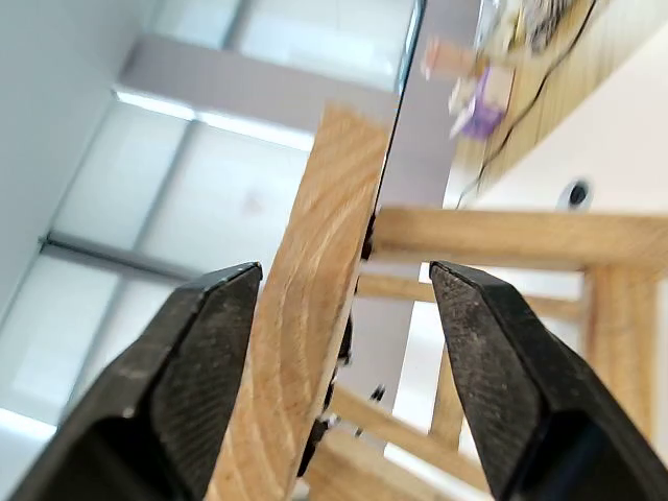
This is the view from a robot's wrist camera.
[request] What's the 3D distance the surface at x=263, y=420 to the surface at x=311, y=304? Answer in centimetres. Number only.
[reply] 4.0
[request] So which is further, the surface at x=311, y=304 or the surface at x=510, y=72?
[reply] surface at x=510, y=72
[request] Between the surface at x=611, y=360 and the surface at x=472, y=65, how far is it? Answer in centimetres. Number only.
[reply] 100.2
